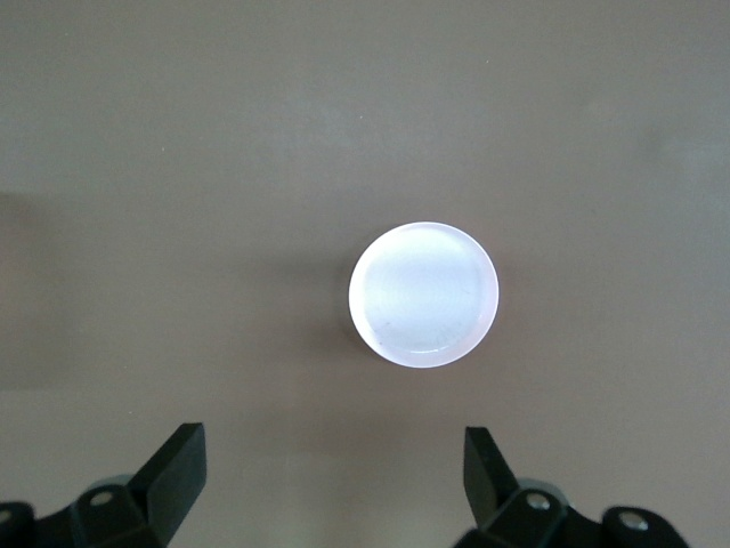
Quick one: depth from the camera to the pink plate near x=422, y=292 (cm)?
Looks like 56.0 centimetres.

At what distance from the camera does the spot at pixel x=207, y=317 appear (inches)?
Depth: 22.4 inches.

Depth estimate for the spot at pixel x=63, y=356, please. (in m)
0.577 metres from the camera.

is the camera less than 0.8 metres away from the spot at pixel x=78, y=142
Yes

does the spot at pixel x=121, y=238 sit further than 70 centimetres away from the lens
No

